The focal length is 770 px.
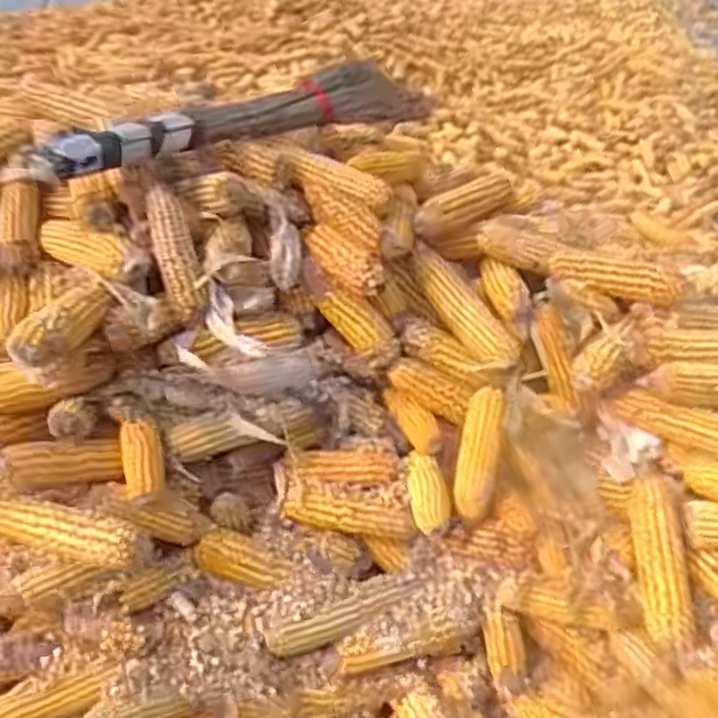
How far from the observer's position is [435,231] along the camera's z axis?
3.328 ft

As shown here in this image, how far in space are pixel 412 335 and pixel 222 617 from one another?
15.61 inches

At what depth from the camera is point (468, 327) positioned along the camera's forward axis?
953 mm

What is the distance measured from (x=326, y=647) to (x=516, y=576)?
0.23m

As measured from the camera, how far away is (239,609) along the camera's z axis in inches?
34.30

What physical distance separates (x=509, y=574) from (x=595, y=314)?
328mm

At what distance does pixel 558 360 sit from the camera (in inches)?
36.70

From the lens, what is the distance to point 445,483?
3.124 feet

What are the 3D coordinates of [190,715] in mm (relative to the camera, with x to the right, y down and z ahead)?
(-184, 389, 840)

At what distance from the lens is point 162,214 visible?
2.745 feet

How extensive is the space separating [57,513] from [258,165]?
1.531 ft

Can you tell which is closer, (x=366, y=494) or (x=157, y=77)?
(x=366, y=494)

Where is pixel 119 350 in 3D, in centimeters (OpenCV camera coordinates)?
(-26.6, -1.0, 85.4)

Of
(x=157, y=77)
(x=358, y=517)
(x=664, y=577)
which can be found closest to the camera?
(x=664, y=577)

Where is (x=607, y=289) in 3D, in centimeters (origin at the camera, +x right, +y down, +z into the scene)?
(30.3, -8.4, 93.8)

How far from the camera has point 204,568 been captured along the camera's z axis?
880 millimetres

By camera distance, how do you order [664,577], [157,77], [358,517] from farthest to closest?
[157,77] → [358,517] → [664,577]

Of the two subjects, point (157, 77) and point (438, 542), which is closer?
point (438, 542)

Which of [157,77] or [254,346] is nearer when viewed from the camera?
[254,346]

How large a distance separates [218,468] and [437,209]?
0.42m

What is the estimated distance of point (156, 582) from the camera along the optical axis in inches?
34.25

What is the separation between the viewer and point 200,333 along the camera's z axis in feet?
2.87

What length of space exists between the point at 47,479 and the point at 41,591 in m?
0.12
